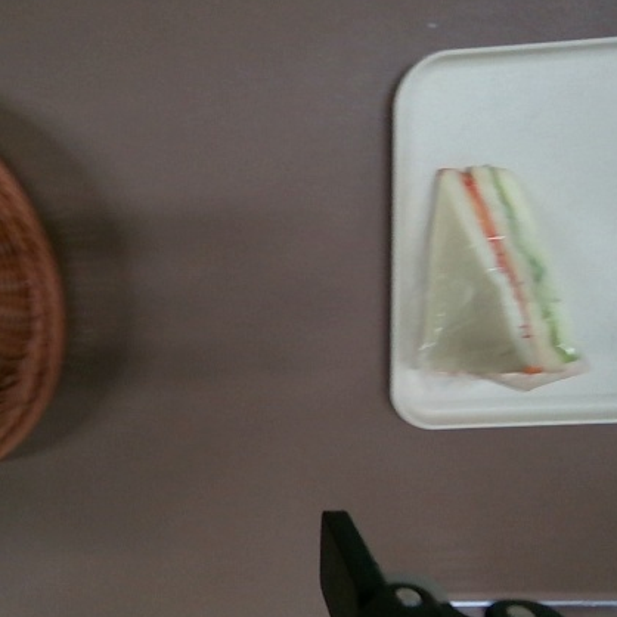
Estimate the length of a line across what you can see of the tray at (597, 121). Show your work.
Physical size: about 26.9 cm
Opposite edges: (549, 43), (549, 422)
Size in the image = 422 - 43 = 379 px
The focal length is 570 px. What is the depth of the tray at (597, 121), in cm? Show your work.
Depth = focal length * physical size / size in the image = 570 * 26.9 / 379 = 40.5 cm
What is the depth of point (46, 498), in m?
0.491
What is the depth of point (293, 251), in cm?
41.4
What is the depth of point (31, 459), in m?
0.480
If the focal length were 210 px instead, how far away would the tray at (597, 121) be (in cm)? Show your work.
Depth = focal length * physical size / size in the image = 210 * 26.9 / 379 = 14.9 cm
